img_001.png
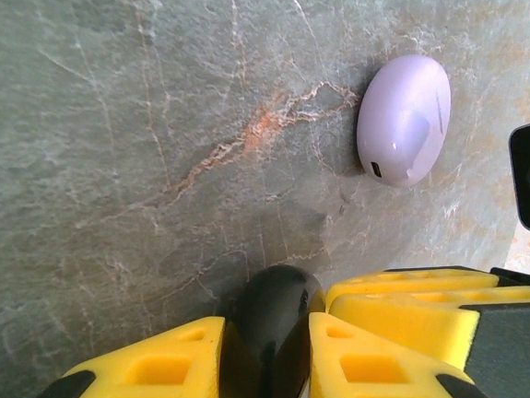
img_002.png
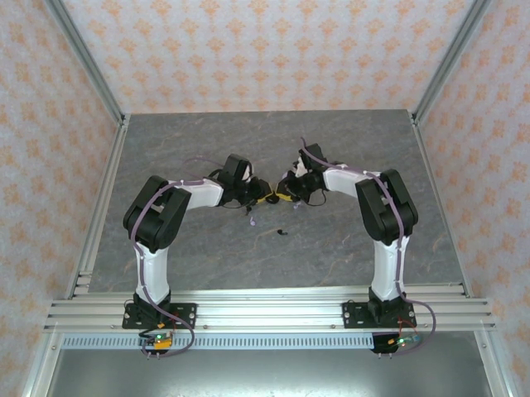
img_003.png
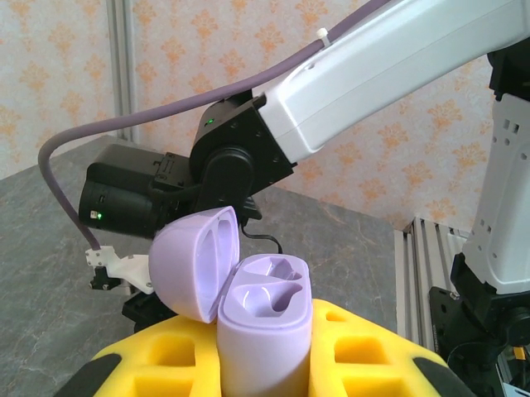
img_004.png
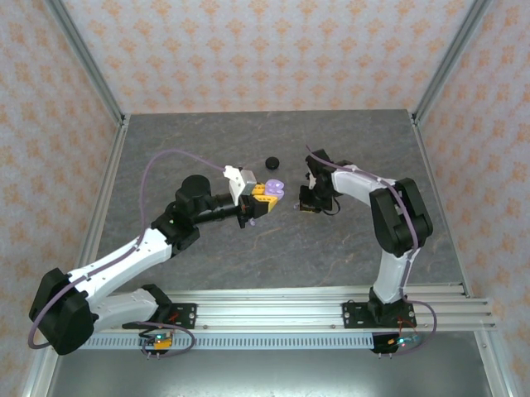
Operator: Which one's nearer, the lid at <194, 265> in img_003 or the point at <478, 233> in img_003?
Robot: the lid at <194, 265> in img_003
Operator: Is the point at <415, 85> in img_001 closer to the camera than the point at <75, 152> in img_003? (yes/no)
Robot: yes
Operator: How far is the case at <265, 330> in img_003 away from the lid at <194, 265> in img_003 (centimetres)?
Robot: 1.8 cm
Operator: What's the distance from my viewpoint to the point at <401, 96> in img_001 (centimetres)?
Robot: 12.1 cm
